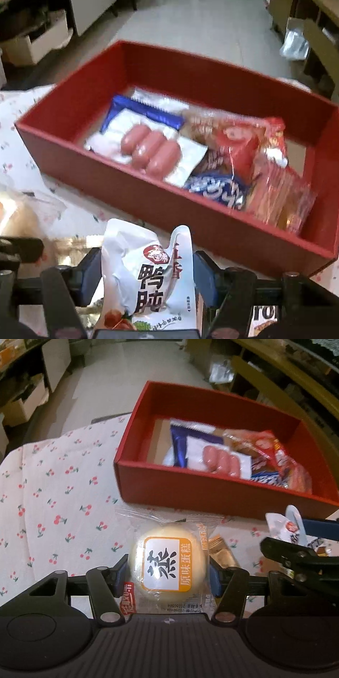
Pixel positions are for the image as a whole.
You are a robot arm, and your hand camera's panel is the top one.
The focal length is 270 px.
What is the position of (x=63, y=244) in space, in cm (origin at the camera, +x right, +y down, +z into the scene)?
(-9.1, 6.4, 21.1)

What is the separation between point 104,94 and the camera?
325 millimetres

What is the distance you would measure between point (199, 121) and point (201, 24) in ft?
4.204

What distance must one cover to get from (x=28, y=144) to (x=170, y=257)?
0.177 meters

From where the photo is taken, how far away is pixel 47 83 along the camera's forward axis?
2.892 feet

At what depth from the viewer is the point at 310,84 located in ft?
2.260

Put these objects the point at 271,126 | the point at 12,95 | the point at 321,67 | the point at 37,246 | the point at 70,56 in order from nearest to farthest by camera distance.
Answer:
the point at 37,246 → the point at 271,126 → the point at 12,95 → the point at 321,67 → the point at 70,56

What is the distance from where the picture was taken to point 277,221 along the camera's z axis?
19.4 cm

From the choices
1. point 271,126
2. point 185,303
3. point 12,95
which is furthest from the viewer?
point 12,95

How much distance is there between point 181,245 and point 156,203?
0.060 meters

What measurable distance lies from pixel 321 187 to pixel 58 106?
274 millimetres

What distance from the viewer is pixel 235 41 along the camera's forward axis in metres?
1.154

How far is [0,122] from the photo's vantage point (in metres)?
0.313

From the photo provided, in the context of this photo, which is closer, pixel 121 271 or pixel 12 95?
pixel 121 271

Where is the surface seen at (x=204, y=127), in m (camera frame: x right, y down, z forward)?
(0.033, -0.041, 0.253)

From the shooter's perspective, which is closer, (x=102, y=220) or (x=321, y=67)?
(x=102, y=220)

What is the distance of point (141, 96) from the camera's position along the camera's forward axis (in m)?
0.310

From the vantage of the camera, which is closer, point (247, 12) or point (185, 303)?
point (185, 303)

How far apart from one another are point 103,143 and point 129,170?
2.60 inches

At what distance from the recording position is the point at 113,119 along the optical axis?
25.5cm

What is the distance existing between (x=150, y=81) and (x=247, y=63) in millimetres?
807

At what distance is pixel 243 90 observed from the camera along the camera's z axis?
295 millimetres

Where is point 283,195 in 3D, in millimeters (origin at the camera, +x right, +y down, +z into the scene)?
(93, 20, 202)
